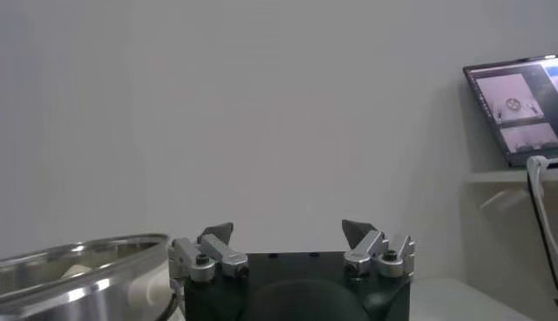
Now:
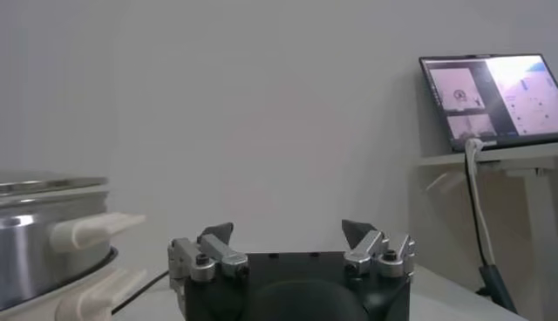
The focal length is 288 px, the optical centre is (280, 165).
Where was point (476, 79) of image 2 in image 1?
[531, 85]
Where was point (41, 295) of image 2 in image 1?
out of view
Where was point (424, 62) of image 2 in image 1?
[469, 72]
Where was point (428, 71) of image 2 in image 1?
[474, 81]
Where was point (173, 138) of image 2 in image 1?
[216, 167]
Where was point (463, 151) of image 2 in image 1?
[523, 167]
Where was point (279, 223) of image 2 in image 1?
[324, 248]
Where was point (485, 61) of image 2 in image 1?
[540, 64]
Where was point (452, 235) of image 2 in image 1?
[514, 256]
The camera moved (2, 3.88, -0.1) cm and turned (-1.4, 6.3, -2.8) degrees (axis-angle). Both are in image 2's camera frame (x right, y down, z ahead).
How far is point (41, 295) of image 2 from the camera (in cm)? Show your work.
Same point in image 1: out of view, so can't triangulate
Depth by eye ≈ 21.8 cm
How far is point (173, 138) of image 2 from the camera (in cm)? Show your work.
Same point in image 1: (216, 167)
Lens distortion: small
With the camera's turn undone = (216, 167) rotated by (1.4, -6.3, 2.8) degrees = (182, 156)
Shift in y = 156 − 138 = 18 px
Pixels from centre = 156 − 165 = -9 px
Depth = (focal length × move down − pixels from centre × move ahead) ÷ shift = (288 × 3.88 − (-9) × (-0.1)) ÷ 18 = (1117.44 − 0.9) ÷ 18 = 1116.54 ÷ 18 = 62.0 cm
